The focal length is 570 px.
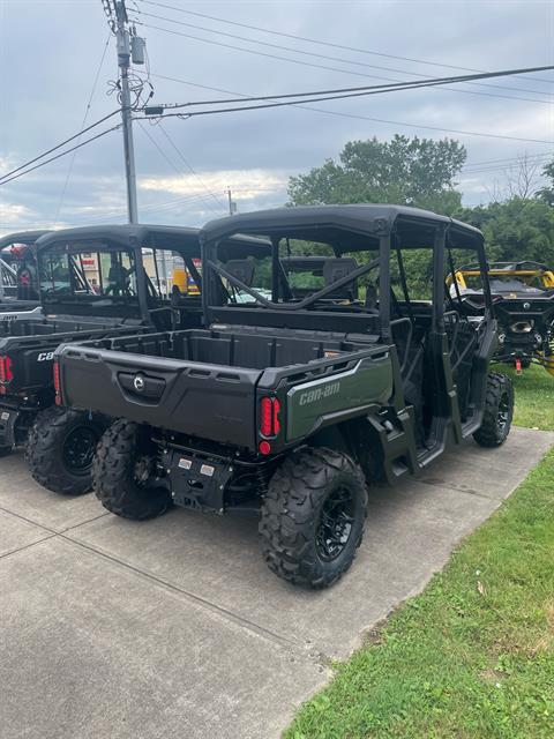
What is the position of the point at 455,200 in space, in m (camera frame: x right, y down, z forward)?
(14.13, -13.40, 45.31)

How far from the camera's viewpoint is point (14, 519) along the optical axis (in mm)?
4383

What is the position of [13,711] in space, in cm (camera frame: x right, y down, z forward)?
(-113, 147, 245)

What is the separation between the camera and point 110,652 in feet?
9.24

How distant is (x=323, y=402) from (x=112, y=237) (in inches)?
139

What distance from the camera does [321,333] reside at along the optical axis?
4.13m

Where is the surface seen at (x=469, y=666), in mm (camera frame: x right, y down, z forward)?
(895, 1385, 2664)

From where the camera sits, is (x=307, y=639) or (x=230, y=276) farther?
(x=230, y=276)

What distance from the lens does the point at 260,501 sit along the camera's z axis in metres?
3.83

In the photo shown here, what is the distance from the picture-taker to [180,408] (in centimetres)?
316

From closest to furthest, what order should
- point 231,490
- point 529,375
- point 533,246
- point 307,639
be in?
point 307,639 < point 231,490 < point 529,375 < point 533,246

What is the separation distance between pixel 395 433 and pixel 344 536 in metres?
0.78

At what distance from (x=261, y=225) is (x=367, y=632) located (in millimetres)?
2813

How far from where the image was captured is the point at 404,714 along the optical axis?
238 cm

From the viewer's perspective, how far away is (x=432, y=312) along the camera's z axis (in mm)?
4469

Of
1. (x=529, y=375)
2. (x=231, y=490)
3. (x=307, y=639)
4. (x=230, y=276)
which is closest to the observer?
(x=307, y=639)

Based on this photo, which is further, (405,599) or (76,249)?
(76,249)

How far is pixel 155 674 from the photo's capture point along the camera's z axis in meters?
2.66

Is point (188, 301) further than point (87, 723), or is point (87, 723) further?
point (188, 301)

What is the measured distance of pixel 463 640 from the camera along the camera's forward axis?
9.40ft

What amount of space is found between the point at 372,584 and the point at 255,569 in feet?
2.40

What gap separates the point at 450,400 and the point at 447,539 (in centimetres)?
110

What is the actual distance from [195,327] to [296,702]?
426 cm
